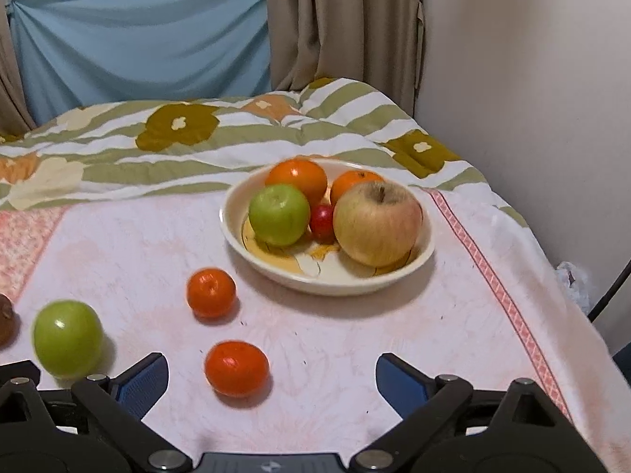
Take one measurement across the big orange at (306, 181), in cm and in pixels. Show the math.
True size ≈ 5.7 cm
Edges: (274, 166), (326, 190)
Size in pixels = sqrt((326 - 274)^2 + (190 - 166)^2) = 57 px
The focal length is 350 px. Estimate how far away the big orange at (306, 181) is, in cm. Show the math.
Depth = focal length * true size / size in pixels = 350 * 5.7 / 57 = 35.0 cm
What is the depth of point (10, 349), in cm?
23.6
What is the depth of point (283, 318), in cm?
26.5
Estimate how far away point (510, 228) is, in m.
0.32
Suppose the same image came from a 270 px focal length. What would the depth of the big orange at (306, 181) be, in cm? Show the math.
Depth = focal length * true size / size in pixels = 270 * 5.7 / 57 = 27.0 cm
